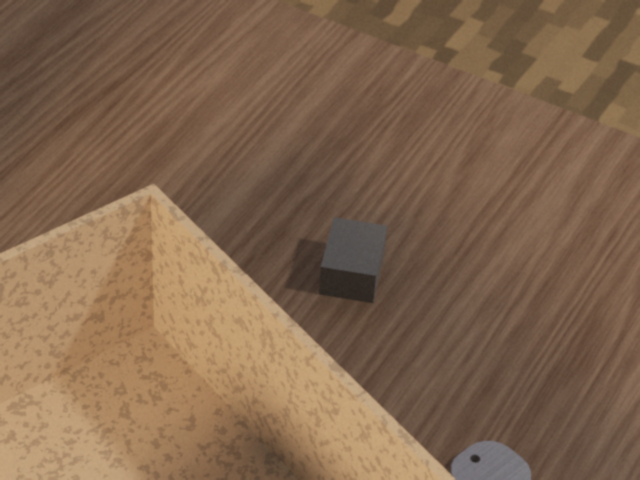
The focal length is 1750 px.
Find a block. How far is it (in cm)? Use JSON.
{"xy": [353, 260], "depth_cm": 71.9}
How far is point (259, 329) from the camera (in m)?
0.627
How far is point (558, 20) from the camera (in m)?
2.140
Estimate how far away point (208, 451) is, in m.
0.659
